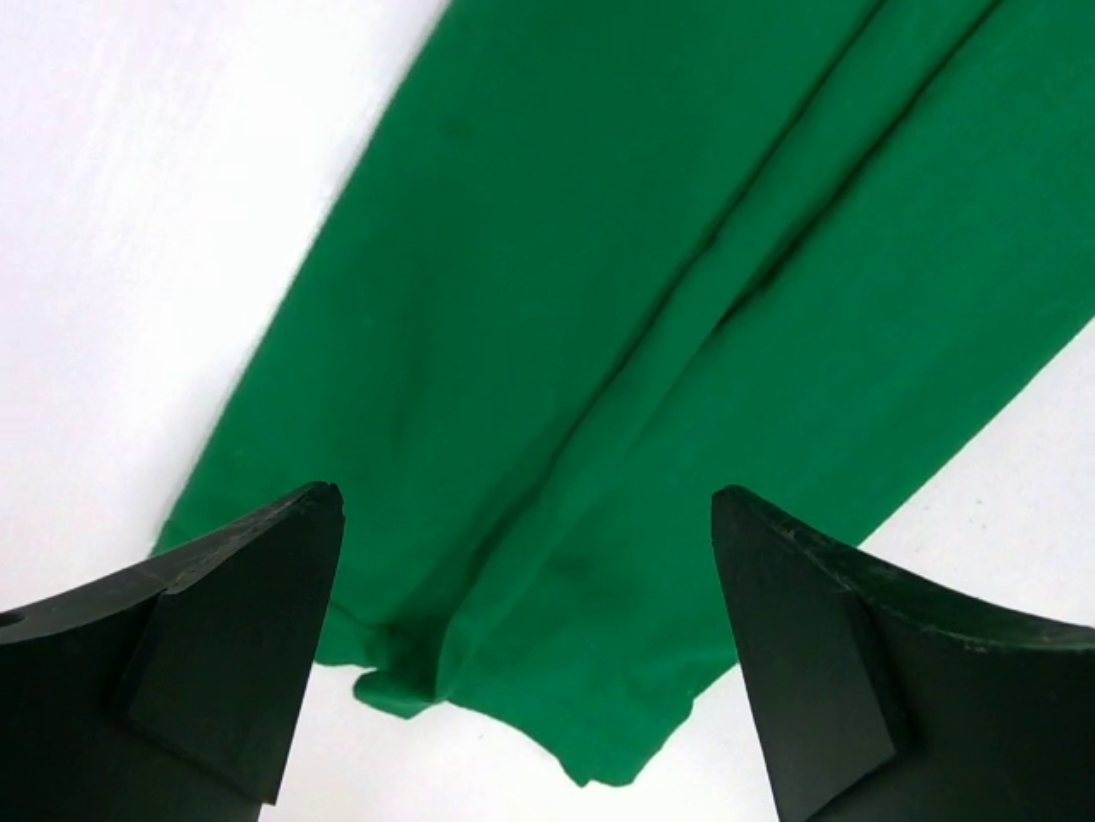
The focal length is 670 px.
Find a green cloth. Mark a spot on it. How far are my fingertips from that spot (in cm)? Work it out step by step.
Where the fingertips would meet: at (525, 493), depth ≈ 14.9 cm
Green cloth: at (652, 256), depth ≈ 19.4 cm
Forward = object depth - fingertip depth = 19.4 - 14.9 = 4.5 cm
Right of the fingertips ≈ 3.5 cm
Down from the fingertips ≈ -6.4 cm
Straight-line distance = √(forward² + right² + down²) = √(4.5² + 3.5² + (-6.4)²) = 8.6 cm
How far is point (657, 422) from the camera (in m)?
0.22
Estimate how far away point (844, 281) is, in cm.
20.1
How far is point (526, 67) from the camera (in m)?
0.17
